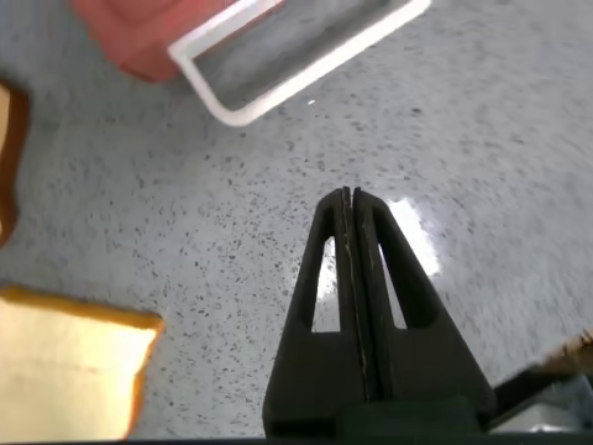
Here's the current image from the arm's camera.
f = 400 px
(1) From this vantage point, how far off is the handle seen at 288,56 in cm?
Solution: 26.7 cm
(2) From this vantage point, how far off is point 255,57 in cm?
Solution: 26.6 cm
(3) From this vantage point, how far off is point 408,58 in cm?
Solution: 27.3 cm
